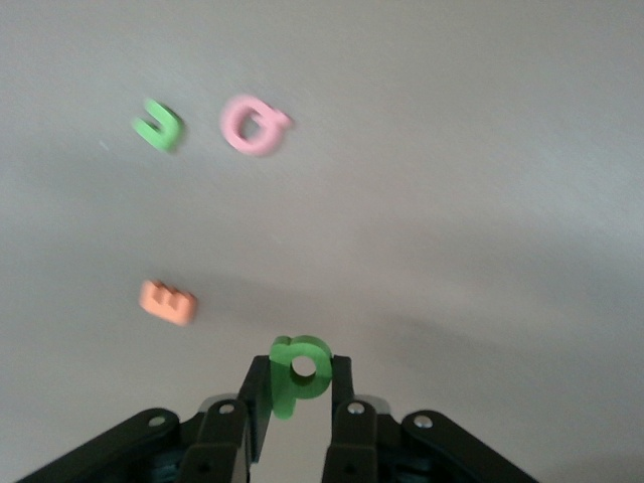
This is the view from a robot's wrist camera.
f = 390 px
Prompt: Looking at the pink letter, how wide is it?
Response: 3.7 cm

